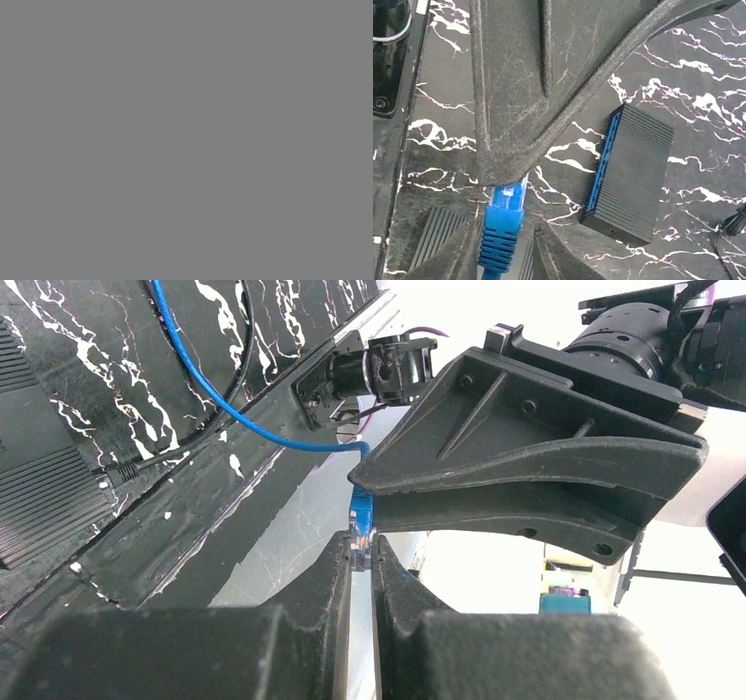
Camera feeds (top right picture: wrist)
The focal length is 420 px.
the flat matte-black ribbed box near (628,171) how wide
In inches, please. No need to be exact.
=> 3in.
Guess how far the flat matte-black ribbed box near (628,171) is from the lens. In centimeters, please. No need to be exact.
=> 42cm.
